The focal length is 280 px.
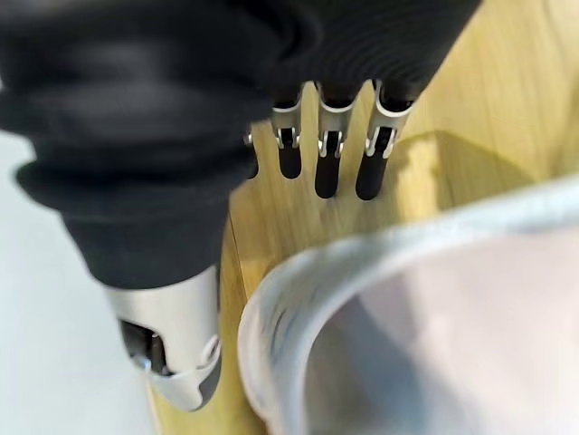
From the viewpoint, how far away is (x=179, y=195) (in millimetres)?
47

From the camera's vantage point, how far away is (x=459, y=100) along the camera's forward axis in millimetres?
145

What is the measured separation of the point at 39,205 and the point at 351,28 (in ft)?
0.21

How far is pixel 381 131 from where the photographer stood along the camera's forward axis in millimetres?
118

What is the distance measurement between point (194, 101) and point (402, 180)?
0.14 m

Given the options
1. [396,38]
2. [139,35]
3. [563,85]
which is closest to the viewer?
[139,35]

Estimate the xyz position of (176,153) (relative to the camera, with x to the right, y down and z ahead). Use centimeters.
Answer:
(-1.6, -1.2, 4.5)

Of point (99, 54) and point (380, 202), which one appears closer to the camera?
point (99, 54)

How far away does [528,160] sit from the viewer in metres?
0.14

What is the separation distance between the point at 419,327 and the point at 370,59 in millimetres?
124

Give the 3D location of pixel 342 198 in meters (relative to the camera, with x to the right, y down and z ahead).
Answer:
(0.038, -0.019, 0.164)

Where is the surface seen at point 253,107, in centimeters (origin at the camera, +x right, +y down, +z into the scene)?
(-0.4, -2.3, 5.2)

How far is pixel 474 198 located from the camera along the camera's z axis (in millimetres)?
151

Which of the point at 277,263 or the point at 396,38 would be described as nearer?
the point at 396,38

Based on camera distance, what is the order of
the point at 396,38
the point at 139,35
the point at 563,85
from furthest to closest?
1. the point at 563,85
2. the point at 396,38
3. the point at 139,35

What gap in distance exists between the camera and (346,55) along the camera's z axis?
2.37 inches

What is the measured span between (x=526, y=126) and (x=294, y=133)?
0.395 feet

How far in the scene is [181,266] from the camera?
54 millimetres

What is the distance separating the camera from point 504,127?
0.477 feet

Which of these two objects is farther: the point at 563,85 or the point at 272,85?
the point at 563,85

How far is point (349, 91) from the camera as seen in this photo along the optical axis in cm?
10.5

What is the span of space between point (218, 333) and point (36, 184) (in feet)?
0.16

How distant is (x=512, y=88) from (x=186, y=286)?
183mm
